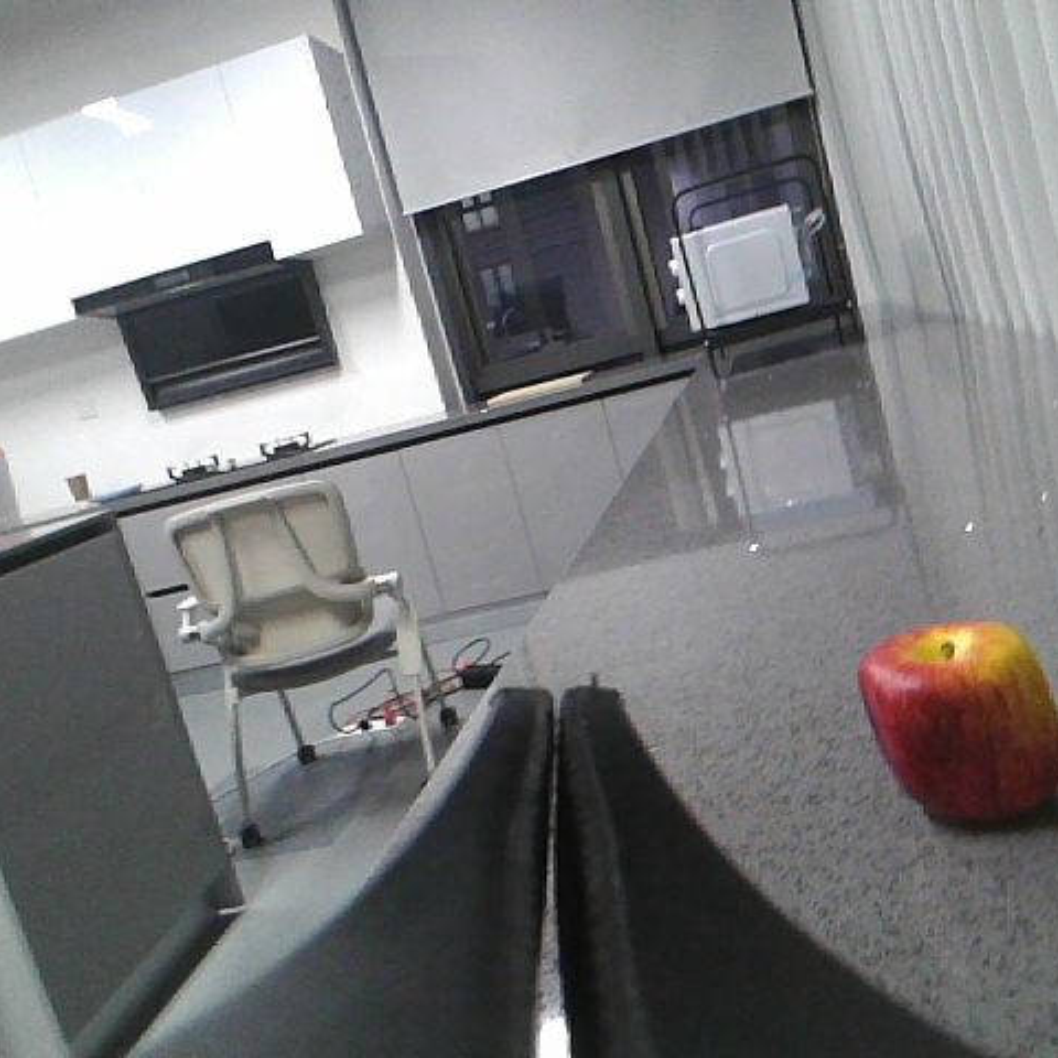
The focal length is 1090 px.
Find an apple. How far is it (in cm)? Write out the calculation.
Position in the image: (964, 715)
Opposite edges: (934, 626), (998, 819)
Size in pixels = √((998 − 934)² + (819 − 626)²) = 203 px
Real size ≈ 7.3 cm
Distance = focal length × real size / size in pixels = 1090 × 7.3 / 203 = 39.2 cm
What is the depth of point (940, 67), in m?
2.04
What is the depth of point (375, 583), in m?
2.73
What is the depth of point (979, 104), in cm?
180.6
